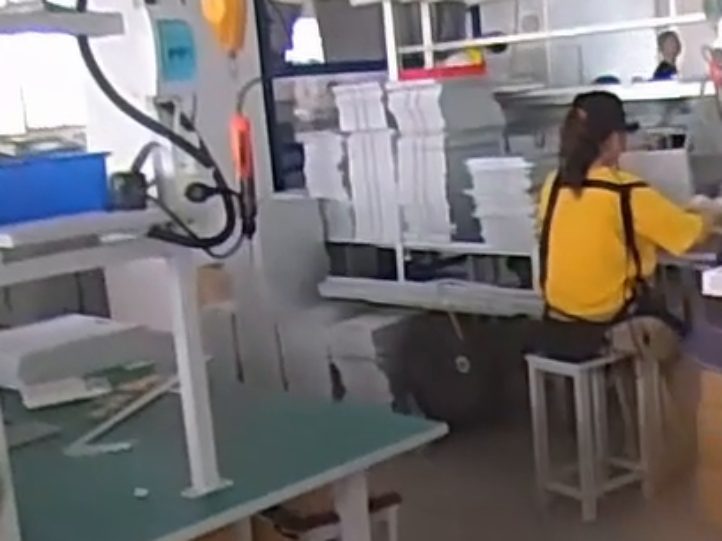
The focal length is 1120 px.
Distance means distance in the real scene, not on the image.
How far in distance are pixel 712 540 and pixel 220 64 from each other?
1641 mm

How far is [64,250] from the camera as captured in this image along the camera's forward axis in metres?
1.535

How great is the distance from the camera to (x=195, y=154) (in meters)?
1.604

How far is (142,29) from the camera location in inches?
61.70

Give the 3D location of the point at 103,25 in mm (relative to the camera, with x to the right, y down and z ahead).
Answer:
(-345, -330, 1538)

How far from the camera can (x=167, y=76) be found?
1.540m

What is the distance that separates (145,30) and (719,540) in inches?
71.36

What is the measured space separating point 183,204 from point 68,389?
2.566 feet

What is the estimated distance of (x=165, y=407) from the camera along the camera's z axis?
6.731ft

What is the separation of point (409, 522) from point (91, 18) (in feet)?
4.445

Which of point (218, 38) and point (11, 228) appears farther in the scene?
point (218, 38)

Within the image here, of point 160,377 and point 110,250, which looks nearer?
point 110,250

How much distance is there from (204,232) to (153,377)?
2.685 ft

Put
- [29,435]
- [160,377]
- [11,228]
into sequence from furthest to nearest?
[160,377] → [29,435] → [11,228]

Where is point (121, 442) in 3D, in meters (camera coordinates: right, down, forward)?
(-0.413, 0.299, 1.971)

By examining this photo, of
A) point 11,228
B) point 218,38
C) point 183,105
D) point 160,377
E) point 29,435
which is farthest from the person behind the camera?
point 160,377

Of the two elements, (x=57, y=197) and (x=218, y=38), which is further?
(x=218, y=38)

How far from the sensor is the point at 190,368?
5.463ft

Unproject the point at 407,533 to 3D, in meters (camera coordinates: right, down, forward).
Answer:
(0.102, 0.569, 2.420)

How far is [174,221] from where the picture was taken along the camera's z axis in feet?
5.079

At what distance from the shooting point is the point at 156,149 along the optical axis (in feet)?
5.198

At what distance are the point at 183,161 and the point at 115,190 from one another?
12.1 cm

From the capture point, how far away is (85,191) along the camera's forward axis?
1589 millimetres
